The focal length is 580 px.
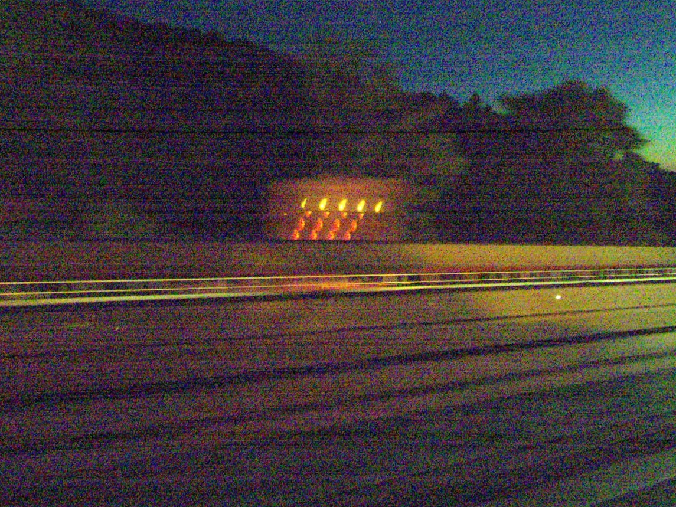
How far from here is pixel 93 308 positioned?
2668 millimetres

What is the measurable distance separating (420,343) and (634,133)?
212 ft

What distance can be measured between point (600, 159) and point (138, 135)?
4282cm

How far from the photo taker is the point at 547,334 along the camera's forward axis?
14.2 ft

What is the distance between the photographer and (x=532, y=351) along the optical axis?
166 inches

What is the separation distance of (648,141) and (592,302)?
6304cm

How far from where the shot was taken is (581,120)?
52.2 metres

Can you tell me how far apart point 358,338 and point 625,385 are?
3.10 meters

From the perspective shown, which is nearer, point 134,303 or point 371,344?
point 134,303

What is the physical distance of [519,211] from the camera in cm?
5656

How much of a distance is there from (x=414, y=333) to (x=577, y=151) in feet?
179

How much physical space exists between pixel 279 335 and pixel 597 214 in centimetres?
5773

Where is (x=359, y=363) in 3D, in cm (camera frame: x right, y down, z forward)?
(13, 65, 357)

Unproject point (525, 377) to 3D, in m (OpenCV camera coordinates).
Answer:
(1.31, 0.84, 4.19)

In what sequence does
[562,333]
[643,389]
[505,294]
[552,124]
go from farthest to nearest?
[552,124] → [643,389] → [562,333] → [505,294]

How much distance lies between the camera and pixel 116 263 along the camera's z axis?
106 inches

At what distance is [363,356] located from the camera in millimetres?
3430

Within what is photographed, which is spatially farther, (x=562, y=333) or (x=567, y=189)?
(x=567, y=189)

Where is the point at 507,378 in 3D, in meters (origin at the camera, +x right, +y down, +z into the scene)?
(1.19, 0.84, 4.19)

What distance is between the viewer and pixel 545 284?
4399 millimetres

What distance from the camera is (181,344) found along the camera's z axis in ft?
9.36

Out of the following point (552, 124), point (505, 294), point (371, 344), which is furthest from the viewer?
point (552, 124)
